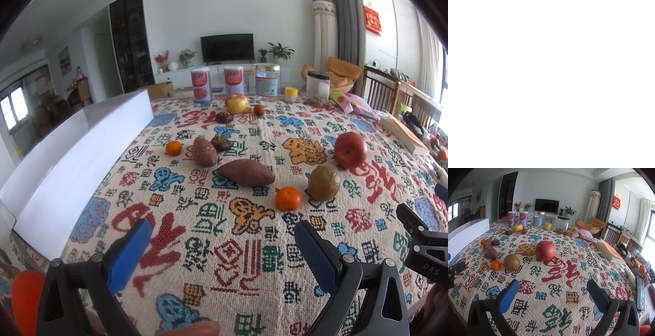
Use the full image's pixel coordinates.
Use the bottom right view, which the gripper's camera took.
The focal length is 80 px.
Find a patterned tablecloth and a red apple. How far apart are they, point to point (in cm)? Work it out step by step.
Patterned tablecloth: pixel (558, 297), depth ~ 16.9 cm
Red apple: pixel (545, 250), depth ~ 22.7 cm
Gap in the image plane ~ 11.7 cm
Depth gap = 22.7 - 16.9 = 5.8 cm
Distance = sqrt(gap in the image plane**2 + depth gap**2) = sqrt(11.7**2 + 5.8**2) = 13.1 cm
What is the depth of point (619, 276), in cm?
24.9
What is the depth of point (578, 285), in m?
0.20
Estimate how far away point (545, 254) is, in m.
0.23
